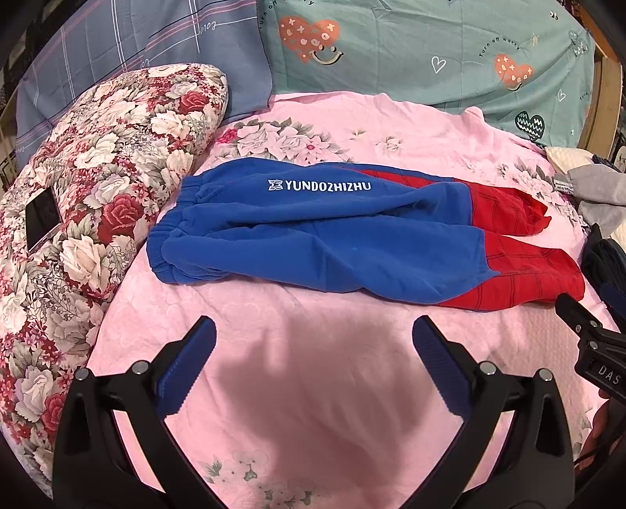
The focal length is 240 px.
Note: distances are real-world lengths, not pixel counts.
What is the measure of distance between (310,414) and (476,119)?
67.6 cm

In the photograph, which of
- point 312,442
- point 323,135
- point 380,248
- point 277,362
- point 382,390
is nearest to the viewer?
point 312,442

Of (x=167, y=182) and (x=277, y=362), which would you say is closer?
(x=277, y=362)

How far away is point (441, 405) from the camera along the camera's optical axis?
0.151 m

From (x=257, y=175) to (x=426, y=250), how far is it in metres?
0.241

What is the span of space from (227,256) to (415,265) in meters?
0.193

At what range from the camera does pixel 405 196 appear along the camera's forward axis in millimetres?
258

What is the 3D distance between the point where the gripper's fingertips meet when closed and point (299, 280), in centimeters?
9.2

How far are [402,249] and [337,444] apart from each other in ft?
0.676

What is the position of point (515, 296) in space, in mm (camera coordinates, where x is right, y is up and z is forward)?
(218, -50, 187)

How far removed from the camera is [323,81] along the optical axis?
521 mm

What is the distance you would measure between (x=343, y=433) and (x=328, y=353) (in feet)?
0.243

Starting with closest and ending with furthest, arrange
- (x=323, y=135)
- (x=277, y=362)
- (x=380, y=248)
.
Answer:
(x=277, y=362) < (x=380, y=248) < (x=323, y=135)

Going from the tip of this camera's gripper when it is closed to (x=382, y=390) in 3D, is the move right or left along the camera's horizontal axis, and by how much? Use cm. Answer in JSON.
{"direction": "right", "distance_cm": 5.9}

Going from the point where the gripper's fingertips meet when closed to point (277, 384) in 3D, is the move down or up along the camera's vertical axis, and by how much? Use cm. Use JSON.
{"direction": "down", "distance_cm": 7.9}

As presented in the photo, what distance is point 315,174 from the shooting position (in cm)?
32.5

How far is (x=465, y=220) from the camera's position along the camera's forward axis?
11.06 inches

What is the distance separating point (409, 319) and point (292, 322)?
0.370 feet

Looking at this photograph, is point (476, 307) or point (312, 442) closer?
point (312, 442)

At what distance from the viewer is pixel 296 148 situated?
1.322ft

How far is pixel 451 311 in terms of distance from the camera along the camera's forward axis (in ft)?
0.699

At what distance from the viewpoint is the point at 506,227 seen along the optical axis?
0.278 m

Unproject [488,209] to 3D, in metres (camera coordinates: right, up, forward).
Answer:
(0.257, 0.059, 0.282)

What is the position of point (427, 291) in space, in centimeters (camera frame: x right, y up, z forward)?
(10.6, -3.9, 20.2)

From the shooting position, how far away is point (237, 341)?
0.678 feet

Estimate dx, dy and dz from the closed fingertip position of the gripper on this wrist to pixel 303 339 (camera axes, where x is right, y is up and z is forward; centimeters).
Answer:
(-0.8, -4.7, 7.7)
